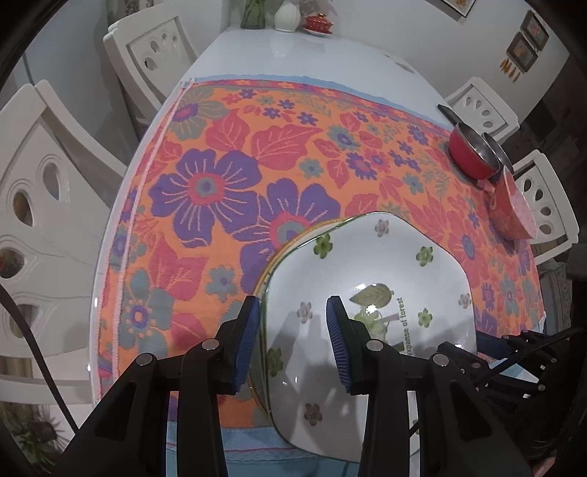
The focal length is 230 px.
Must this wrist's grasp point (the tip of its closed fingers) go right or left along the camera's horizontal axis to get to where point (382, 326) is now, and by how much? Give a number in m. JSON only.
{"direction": "right", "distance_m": 0.065}

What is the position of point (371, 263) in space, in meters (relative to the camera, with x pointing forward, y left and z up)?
(0.157, -0.059, -0.013)

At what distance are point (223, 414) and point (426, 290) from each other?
0.19m

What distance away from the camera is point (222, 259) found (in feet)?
0.59

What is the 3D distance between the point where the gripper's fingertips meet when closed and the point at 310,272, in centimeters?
2.2

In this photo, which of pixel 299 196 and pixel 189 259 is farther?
pixel 299 196

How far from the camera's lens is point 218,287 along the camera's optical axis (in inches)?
6.76

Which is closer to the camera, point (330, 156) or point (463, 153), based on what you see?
point (330, 156)

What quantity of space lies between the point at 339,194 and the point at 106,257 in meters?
0.25

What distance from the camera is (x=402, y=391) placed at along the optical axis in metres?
0.05

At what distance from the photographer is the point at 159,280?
0.16 meters

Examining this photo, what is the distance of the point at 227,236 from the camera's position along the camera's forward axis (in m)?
0.19

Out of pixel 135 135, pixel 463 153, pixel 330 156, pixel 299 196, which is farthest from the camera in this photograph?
pixel 135 135

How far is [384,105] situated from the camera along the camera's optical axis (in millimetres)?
356

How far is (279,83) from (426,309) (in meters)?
0.39

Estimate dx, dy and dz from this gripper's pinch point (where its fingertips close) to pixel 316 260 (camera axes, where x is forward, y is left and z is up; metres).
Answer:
(0.005, -0.015, 0.026)

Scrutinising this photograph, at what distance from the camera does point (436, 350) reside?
0.14 m

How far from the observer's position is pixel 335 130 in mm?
278

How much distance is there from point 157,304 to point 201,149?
6.72 inches

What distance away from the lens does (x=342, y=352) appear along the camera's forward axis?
0.256ft

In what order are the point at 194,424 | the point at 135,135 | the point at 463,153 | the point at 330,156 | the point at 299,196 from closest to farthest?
the point at 194,424, the point at 299,196, the point at 330,156, the point at 463,153, the point at 135,135

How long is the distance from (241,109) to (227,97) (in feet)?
0.15

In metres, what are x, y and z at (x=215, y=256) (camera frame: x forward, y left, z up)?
(0.181, 0.063, -0.009)

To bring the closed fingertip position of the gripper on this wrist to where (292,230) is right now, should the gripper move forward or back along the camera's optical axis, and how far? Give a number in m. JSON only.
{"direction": "forward", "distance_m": 0.073}

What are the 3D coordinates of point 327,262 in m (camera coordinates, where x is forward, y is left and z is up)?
(0.140, -0.023, -0.011)

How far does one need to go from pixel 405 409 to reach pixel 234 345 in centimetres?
6.5

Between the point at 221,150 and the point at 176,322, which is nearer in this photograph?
the point at 176,322
